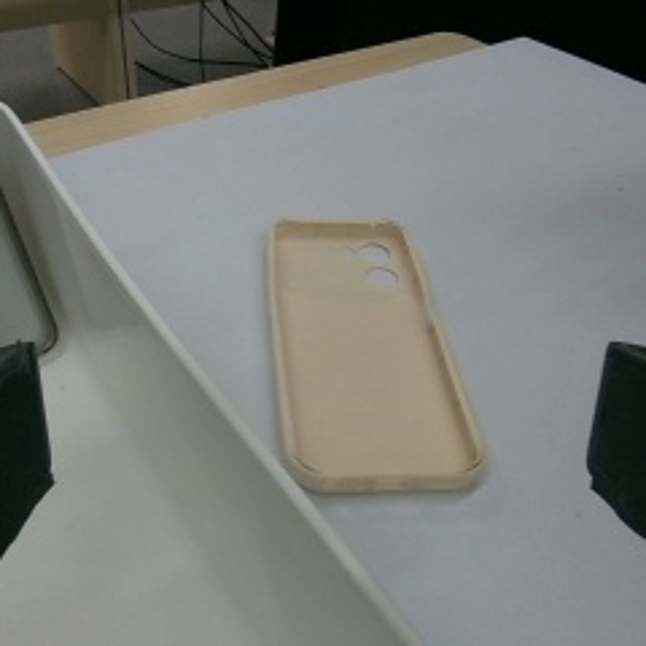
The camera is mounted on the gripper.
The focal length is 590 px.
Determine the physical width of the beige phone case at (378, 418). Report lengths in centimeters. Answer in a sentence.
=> To grasp the beige phone case at (378, 418), the gripper must open about 8.5 centimeters.
